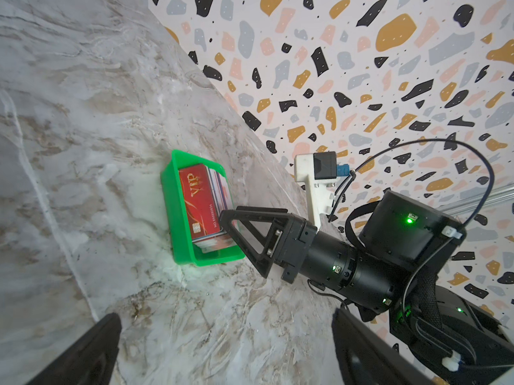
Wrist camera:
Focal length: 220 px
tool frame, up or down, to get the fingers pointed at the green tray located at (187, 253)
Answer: down
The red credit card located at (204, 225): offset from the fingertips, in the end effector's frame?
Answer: 0.025 m left, 0.051 m down and 0.151 m forward
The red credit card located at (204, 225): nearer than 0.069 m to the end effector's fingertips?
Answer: no
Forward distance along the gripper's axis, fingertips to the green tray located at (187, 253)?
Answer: 0.124 m
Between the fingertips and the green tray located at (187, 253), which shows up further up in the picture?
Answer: the green tray located at (187, 253)
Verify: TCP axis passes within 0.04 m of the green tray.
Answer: no
